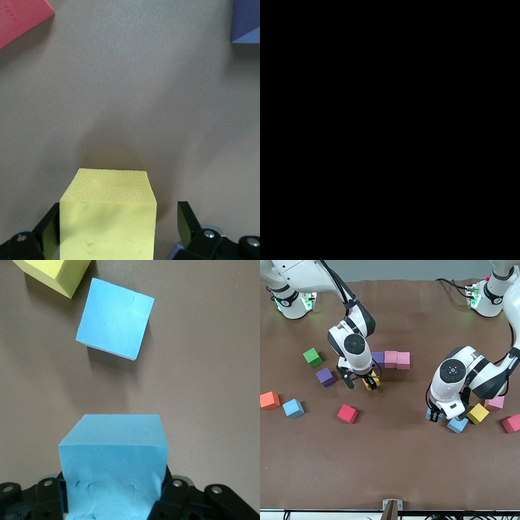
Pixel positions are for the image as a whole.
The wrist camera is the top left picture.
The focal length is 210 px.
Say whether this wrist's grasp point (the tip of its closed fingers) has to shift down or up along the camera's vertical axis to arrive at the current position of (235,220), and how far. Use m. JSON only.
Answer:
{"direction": "down", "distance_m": 0.027}

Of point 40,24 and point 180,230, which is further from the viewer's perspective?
point 40,24

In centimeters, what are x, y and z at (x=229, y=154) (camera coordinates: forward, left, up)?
(18.8, -9.1, -2.3)

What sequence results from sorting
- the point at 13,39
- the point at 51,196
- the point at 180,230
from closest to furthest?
the point at 180,230, the point at 13,39, the point at 51,196

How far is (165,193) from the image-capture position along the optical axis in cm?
19.2

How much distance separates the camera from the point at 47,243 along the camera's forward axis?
0.12 meters

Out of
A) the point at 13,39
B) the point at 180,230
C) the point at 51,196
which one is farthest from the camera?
the point at 51,196

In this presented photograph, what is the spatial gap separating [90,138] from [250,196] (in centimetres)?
15.9

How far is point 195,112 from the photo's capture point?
18.2 centimetres

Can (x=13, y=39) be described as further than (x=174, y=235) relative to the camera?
No

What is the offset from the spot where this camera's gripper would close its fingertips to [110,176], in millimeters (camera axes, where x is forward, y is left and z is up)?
(5, 9, 23)

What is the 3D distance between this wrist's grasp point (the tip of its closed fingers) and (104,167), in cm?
3.9

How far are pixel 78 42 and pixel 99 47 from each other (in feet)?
0.05

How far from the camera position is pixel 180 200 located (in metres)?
0.19

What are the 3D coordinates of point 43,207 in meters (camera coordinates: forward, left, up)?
(0.189, 0.078, -0.070)

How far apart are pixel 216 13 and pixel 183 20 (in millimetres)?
28

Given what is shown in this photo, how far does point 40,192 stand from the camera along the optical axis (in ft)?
0.61

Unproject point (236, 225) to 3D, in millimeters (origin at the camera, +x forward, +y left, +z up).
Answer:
(199, -103, -92)

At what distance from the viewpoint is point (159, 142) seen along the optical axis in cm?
18.5

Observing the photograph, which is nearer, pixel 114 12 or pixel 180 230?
pixel 180 230

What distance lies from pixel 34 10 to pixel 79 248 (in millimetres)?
164

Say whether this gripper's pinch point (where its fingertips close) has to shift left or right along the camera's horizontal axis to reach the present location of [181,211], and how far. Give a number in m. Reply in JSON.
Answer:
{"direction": "right", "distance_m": 0.040}

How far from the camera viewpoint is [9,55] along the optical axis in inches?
6.72

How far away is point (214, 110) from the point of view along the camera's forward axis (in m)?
0.18

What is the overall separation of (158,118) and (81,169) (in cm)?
8.0

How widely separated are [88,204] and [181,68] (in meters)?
0.13

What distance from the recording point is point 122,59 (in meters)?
0.17
